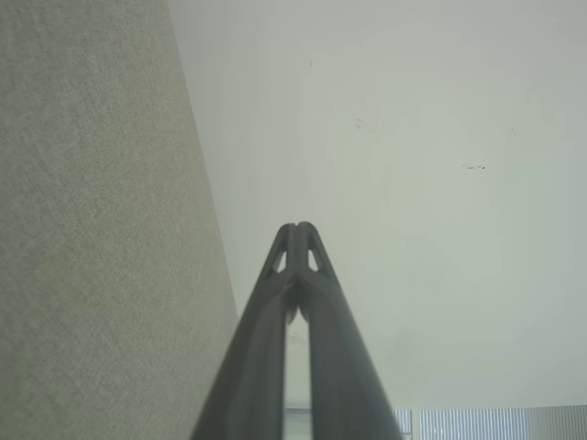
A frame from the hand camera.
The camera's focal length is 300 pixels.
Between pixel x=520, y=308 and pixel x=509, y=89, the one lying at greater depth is pixel x=520, y=308.
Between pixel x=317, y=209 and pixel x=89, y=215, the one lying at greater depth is pixel x=317, y=209.
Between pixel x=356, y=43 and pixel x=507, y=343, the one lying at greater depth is pixel x=507, y=343.
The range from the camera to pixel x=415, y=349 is 836 millimetres.
